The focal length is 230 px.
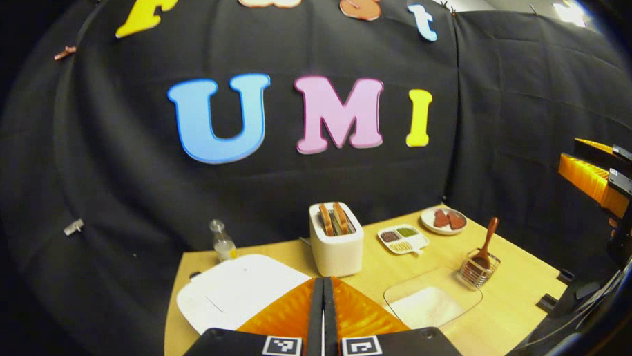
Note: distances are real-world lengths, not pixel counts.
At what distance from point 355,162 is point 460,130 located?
57.5cm

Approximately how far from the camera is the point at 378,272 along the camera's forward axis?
581 mm

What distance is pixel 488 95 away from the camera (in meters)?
0.776

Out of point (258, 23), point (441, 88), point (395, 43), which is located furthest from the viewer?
point (441, 88)

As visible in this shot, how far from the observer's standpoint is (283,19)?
0.590 meters

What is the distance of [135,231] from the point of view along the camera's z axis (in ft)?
1.967

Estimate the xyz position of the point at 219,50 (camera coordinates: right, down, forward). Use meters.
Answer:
(-0.316, -0.468, 0.557)

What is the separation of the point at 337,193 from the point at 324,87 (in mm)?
461

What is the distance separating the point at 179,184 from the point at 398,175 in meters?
0.846

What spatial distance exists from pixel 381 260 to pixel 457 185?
618 millimetres

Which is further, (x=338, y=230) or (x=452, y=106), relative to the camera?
(x=452, y=106)

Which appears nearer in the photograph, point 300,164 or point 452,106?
point 300,164

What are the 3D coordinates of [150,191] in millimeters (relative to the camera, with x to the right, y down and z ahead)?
(-564, 51, 598)

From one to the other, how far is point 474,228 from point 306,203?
28.54 inches

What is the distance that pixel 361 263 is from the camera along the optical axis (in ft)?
1.927

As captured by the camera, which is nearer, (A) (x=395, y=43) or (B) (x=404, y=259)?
(B) (x=404, y=259)

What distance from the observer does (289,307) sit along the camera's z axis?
83 mm

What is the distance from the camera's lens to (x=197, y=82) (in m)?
0.566

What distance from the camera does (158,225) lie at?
0.638 meters

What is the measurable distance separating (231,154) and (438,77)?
3.125 ft

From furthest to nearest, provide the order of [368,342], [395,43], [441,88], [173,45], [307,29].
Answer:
[441,88], [395,43], [307,29], [173,45], [368,342]

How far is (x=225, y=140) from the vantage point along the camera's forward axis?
0.664m

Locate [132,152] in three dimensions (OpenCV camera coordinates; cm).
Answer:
(-60.5, -9.5, 54.0)
